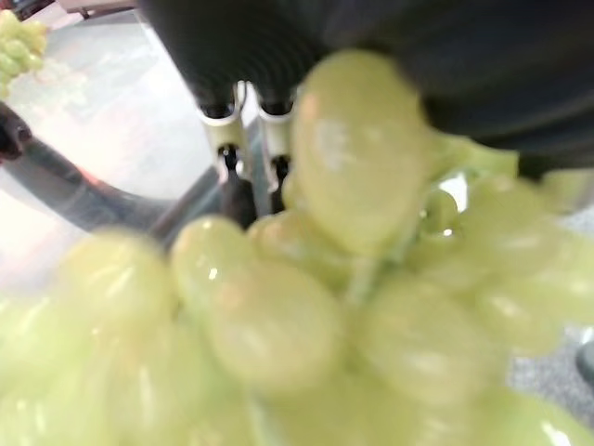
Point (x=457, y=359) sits 6.8 centimeters from the camera.
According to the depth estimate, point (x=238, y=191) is 11.2 centimeters from the camera.
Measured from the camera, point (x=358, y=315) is 8.7 centimeters away.
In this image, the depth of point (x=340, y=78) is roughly 7.3 centimeters.
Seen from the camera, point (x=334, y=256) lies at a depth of 9.0 centimeters.
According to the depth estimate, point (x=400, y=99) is 7.0 centimeters from the camera.
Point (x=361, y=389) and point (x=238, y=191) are 7.9 centimeters apart.
